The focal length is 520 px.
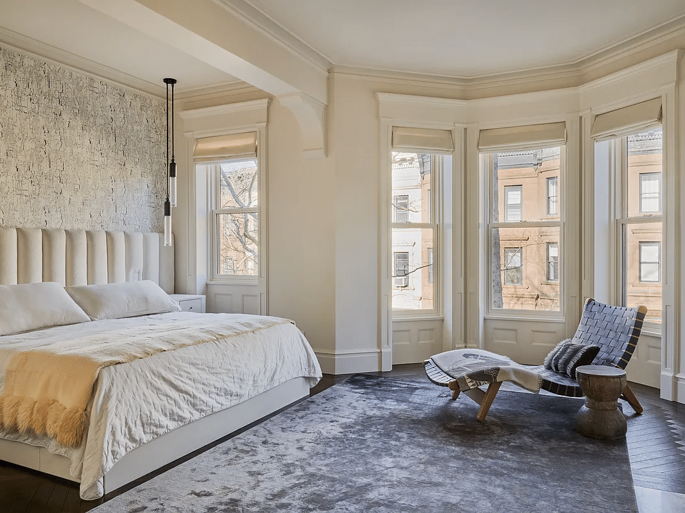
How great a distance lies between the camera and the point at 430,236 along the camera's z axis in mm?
5494

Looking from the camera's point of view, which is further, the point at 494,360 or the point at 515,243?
the point at 515,243

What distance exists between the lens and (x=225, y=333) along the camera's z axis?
354 cm

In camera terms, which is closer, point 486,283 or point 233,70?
point 233,70

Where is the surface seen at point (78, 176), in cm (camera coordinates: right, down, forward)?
(-237, -72, 472)

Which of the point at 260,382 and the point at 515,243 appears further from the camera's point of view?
the point at 515,243

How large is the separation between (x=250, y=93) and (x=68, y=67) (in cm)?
166

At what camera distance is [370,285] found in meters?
5.14

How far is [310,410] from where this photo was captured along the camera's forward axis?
3907 mm

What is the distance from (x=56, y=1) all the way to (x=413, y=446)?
3.80 metres

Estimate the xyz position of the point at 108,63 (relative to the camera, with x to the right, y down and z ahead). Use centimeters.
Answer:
(-214, -177, 482)

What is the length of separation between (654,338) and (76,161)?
5298 millimetres

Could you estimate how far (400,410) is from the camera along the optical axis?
391 centimetres

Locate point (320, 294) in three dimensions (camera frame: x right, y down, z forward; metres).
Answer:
(-0.22, 0.37, 5.12)

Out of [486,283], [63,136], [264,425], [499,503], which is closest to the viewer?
[499,503]

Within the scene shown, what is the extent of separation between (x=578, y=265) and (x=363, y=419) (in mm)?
2673

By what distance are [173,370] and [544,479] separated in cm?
211

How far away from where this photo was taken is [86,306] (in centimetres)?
417

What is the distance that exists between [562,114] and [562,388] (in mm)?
2818

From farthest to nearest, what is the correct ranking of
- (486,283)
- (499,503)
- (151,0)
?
1. (486,283)
2. (151,0)
3. (499,503)

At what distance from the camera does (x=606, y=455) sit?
9.89 feet

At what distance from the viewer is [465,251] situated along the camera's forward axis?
17.6ft

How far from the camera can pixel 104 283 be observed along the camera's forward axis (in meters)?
4.80
